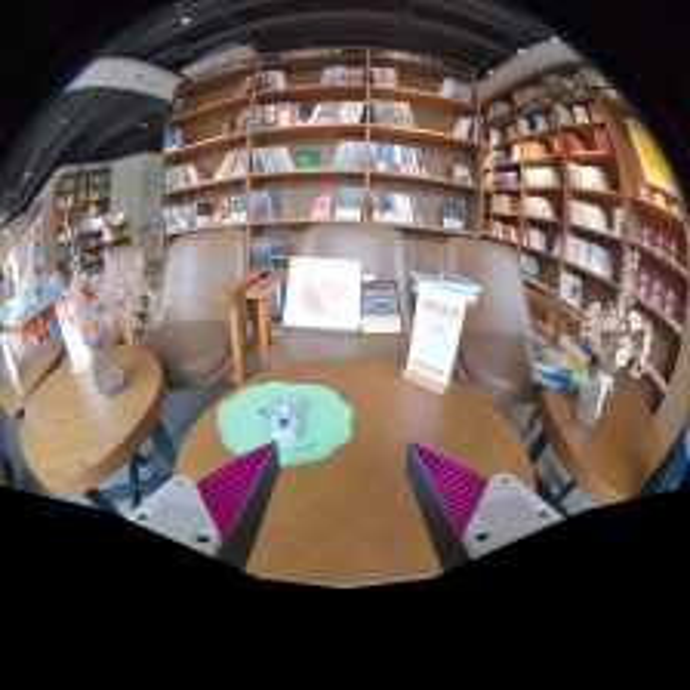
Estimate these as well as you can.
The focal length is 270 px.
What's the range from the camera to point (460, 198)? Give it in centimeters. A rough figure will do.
Close to 191 centimeters.
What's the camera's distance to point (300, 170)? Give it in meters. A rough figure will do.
About 1.60 meters.
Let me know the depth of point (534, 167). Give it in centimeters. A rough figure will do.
The camera is 193 centimeters from point (534, 167).
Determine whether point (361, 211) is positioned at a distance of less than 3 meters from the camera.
Yes
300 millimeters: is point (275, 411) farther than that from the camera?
Yes
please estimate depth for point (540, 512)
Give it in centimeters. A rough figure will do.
Maybe 6 centimeters.
